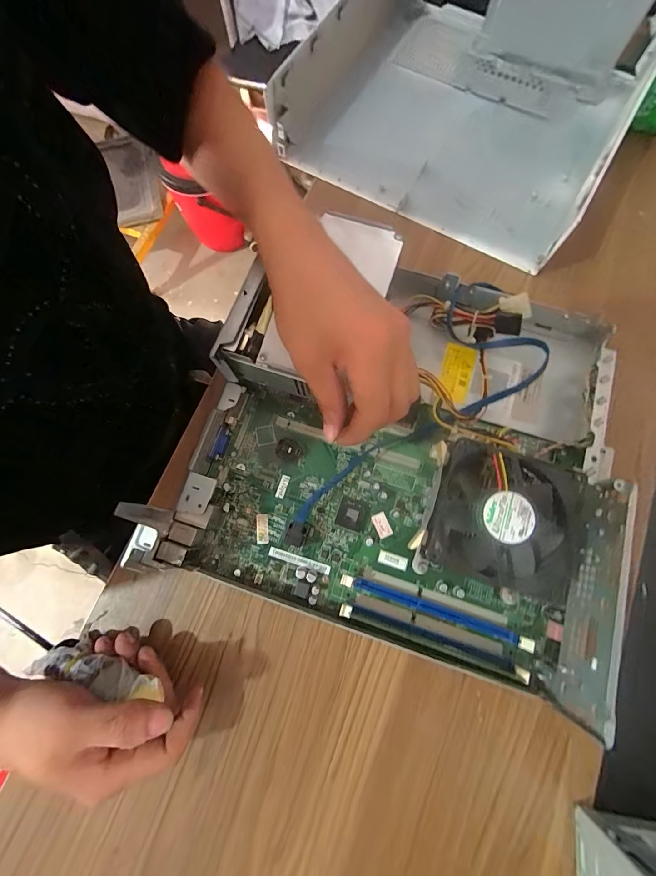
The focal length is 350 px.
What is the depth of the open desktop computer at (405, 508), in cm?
29.4
